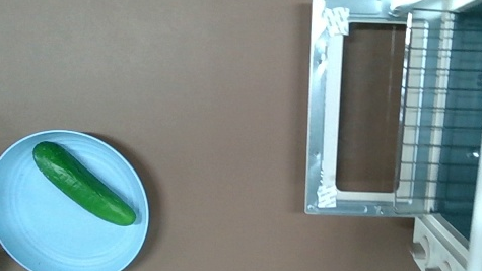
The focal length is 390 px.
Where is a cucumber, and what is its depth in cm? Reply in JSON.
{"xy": [83, 184], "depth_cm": 53.0}
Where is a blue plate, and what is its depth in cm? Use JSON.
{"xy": [27, 232], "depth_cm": 57.6}
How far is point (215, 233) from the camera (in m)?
0.589
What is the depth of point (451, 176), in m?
0.506
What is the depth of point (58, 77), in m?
0.542
